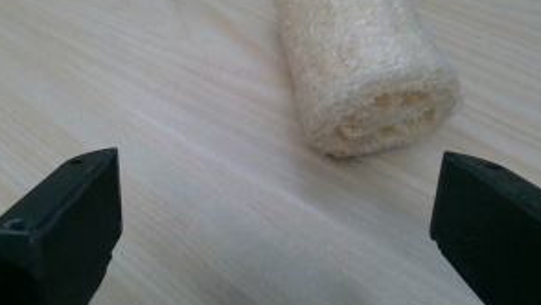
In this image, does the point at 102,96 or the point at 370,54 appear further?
the point at 102,96

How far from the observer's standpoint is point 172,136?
156mm

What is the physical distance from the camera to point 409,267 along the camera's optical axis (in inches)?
5.43

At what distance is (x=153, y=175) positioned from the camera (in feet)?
0.481

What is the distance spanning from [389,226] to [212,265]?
0.206ft

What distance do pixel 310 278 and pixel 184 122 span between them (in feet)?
0.250

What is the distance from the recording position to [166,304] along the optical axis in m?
0.125

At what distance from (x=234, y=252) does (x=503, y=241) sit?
81mm

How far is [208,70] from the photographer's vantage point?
17.4 centimetres

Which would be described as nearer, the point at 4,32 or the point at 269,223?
the point at 269,223

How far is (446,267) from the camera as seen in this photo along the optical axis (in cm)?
13.9

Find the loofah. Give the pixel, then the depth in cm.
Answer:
(365, 45), 12.2 cm

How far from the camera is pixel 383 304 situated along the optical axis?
13.1 centimetres

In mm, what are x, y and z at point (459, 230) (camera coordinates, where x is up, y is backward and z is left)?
(-17, -89, -40)

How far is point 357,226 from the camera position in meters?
0.143

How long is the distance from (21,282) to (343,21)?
0.114m

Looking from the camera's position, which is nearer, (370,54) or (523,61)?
(370,54)

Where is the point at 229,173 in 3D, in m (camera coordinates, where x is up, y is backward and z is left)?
(-0.008, -0.150, 0.016)
